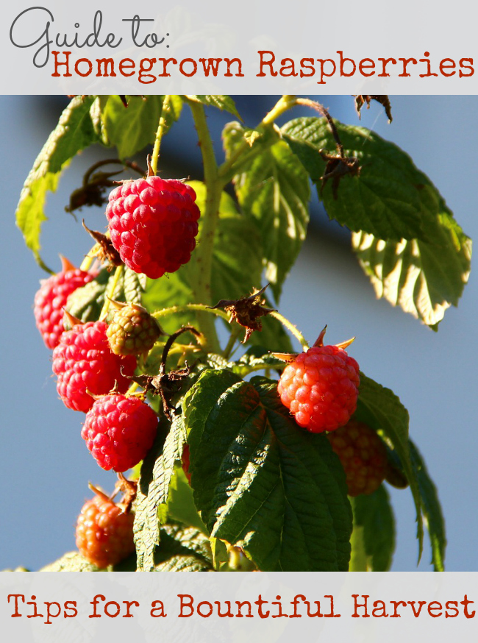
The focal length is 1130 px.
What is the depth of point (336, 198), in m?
0.284
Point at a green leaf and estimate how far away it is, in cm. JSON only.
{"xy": [265, 477], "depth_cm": 24.2}
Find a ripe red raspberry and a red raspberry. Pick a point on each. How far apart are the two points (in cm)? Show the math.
Ripe red raspberry: pixel (320, 387), depth ≈ 23.9 cm
Red raspberry: pixel (153, 224), depth ≈ 24.3 cm
Gap in the image plane ≈ 5.0 cm
Depth gap = 24.3 - 23.9 = 0.4 cm
Total distance = √(gap in the image plane² + depth gap²) = √(5.0² + 0.4²) = 5.0 cm
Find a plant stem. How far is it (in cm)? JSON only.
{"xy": [207, 226], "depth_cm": 29.2}
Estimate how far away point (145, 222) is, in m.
0.244
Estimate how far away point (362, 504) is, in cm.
32.5
